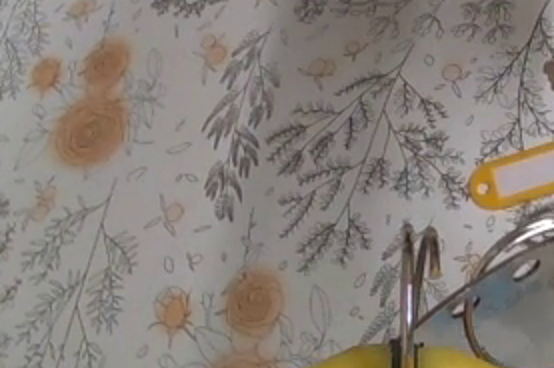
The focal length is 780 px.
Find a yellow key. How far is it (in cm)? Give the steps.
Location: (547, 171)
Edges: (519, 153), (533, 199)
Apparent span = sqrt((533 - 519)^2 + (199 - 153)^2) = 48 px
Real span: about 2.1 cm
Depth = focal length * real span / apparent span = 780 * 2.1 / 48 = 34.1 cm
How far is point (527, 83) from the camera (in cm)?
35.9
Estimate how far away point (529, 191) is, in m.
0.331
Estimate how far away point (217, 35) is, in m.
0.423
